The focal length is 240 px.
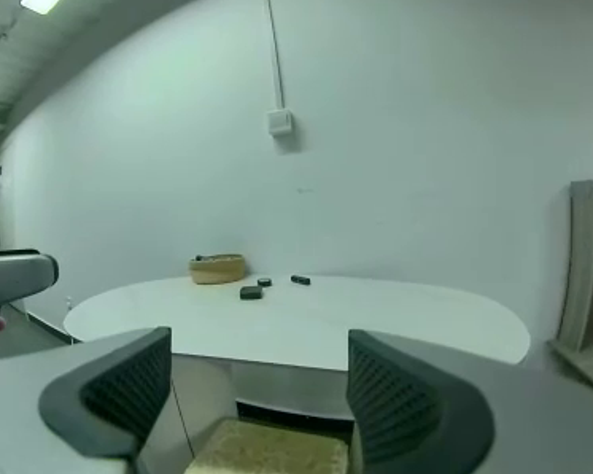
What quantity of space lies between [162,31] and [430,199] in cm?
154.3

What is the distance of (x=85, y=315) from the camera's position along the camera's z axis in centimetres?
51.6

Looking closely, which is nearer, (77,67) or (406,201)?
(406,201)

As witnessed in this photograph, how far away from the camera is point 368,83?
79.2 centimetres

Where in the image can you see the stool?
(267, 466)

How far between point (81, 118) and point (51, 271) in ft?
5.691

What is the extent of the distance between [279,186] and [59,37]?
226.2 centimetres

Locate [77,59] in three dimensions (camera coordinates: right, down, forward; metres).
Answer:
(-1.609, -1.327, 1.044)

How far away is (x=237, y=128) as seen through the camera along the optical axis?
905 millimetres

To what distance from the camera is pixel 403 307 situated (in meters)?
0.599

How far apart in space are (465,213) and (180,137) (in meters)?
1.210

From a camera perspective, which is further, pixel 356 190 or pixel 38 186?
pixel 38 186

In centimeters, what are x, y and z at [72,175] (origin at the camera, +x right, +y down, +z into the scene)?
(-149.7, -38.6, 115.3)

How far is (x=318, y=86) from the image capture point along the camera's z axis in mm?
827

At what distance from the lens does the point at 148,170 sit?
101.6 cm

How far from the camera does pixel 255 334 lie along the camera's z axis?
0.495 meters

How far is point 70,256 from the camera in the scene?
1.238m

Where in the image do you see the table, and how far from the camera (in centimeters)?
(296, 317), 57.9 centimeters

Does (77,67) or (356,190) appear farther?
(77,67)
